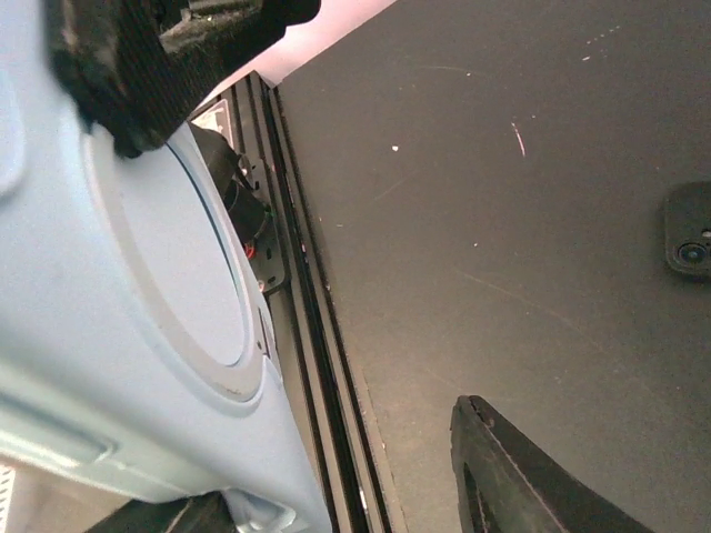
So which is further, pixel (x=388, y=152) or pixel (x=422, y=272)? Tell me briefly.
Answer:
Of pixel (x=388, y=152) and pixel (x=422, y=272), the one farther from the camera is pixel (x=388, y=152).
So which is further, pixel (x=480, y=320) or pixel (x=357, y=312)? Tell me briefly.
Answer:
Of pixel (x=480, y=320) and pixel (x=357, y=312), the one farther from the camera is pixel (x=357, y=312).
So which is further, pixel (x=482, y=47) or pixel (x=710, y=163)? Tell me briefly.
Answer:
Of pixel (x=482, y=47) and pixel (x=710, y=163), the one farther from the camera is pixel (x=482, y=47).
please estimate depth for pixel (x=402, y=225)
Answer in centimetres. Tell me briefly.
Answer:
Seen from the camera, pixel (x=402, y=225) lies at a depth of 43.6 cm.
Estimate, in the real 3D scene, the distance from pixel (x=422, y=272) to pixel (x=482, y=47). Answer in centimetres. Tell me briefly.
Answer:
The distance separating pixel (x=422, y=272) and pixel (x=482, y=47) is roughly 27.8 cm.
